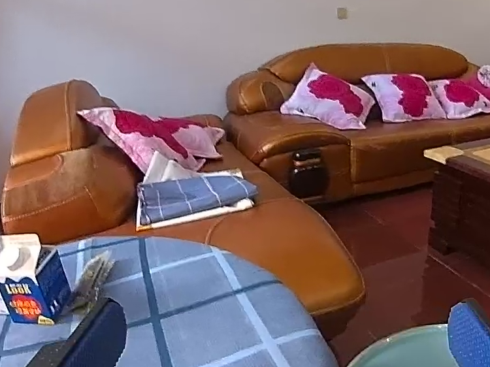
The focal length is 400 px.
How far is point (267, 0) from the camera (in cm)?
264.3
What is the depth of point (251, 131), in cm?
215.3
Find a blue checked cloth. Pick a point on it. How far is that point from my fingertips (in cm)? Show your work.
Where the fingertips would meet: pixel (285, 295), depth ≈ 13.1 cm
Blue checked cloth: pixel (174, 198), depth ≈ 126.0 cm
Forward = object depth − fingertip depth = 126.0 − 13.1 = 112.9 cm
Right of the fingertips ≈ -35.7 cm
Down from the fingertips ≈ -0.7 cm
Total distance = √(forward² + right² + down²) = √(112.9² + (-35.7)² + (-0.7)²) = 118.4 cm
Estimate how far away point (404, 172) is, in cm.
220.5
